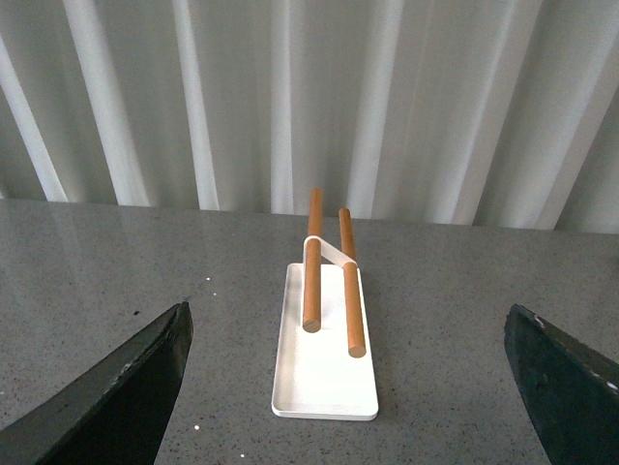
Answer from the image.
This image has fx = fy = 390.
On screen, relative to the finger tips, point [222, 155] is higher.
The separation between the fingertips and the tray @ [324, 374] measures 34.4 centimetres.
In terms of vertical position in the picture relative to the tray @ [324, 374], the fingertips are further up.
